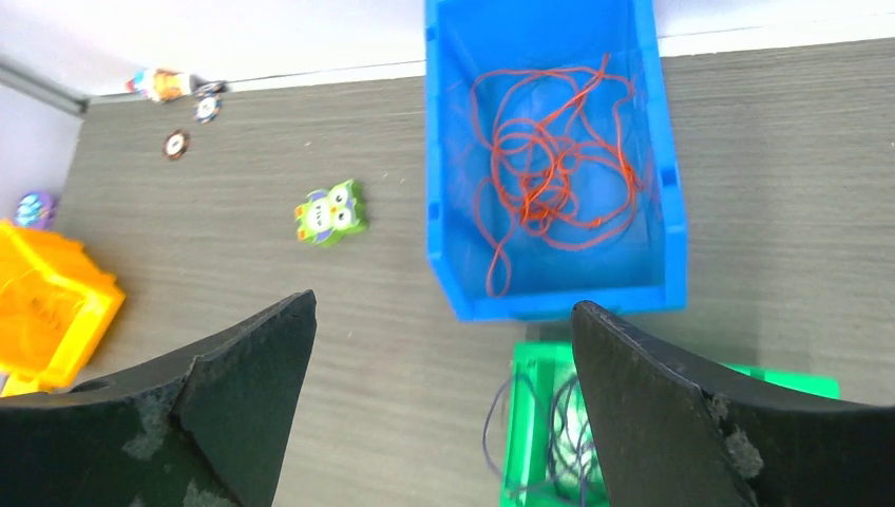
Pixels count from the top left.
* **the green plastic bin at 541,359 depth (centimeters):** 31.4
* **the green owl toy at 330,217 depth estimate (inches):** 17.4
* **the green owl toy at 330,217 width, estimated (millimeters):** 72
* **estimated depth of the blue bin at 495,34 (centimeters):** 36.4
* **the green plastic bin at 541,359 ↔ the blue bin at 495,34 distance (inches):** 10.0
